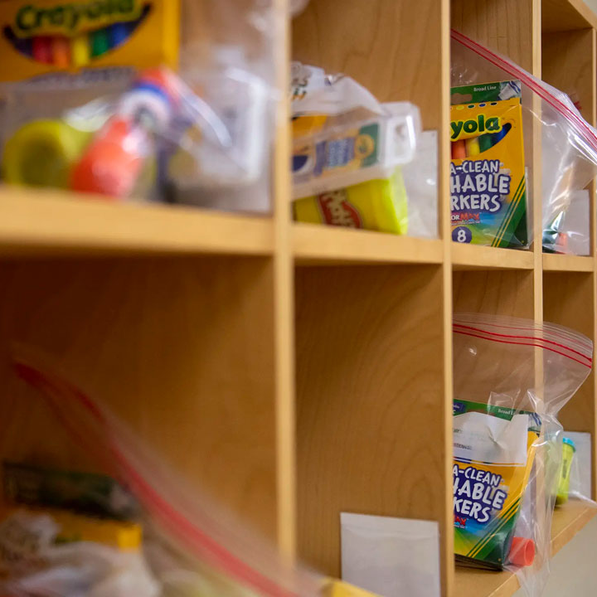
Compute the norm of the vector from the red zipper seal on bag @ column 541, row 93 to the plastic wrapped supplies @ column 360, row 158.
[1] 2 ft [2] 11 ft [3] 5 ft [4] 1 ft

[4]

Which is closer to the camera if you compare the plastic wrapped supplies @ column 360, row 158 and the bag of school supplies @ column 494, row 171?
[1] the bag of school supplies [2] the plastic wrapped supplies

[2]

